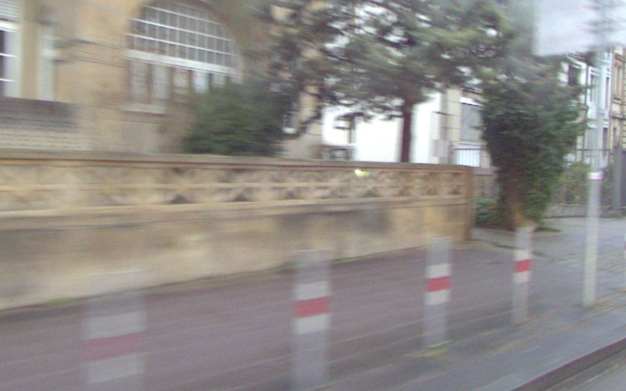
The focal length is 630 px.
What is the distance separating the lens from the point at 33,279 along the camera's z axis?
17.8ft

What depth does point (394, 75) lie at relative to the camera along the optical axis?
30.7ft

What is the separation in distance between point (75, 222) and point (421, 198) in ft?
21.2

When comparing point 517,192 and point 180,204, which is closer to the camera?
point 180,204

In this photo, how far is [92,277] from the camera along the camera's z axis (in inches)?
232

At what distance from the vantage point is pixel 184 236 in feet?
22.2

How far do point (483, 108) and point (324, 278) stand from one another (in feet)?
27.8

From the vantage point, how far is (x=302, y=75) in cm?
1073

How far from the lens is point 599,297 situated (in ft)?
24.9

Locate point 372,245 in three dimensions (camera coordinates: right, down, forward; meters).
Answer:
(0.87, 0.73, 9.69)

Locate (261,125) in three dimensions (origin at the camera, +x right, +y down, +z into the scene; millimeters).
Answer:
(-956, -1241, 11474)

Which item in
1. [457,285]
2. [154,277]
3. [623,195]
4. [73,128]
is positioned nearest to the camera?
[154,277]

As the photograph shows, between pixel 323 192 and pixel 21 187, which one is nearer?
pixel 21 187

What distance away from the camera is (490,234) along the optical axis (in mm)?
13093

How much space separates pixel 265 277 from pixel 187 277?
100 centimetres

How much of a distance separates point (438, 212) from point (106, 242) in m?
6.74

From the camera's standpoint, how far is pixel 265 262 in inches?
307

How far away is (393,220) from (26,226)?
6.12 m

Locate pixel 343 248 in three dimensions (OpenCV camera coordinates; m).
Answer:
(0.41, 0.73, 9.06)

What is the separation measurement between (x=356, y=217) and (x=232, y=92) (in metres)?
3.77

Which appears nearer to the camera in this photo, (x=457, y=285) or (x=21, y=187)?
(x=21, y=187)

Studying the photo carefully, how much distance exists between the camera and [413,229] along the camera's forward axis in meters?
10.6

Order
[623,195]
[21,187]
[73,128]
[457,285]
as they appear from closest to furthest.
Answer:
1. [21,187]
2. [457,285]
3. [73,128]
4. [623,195]
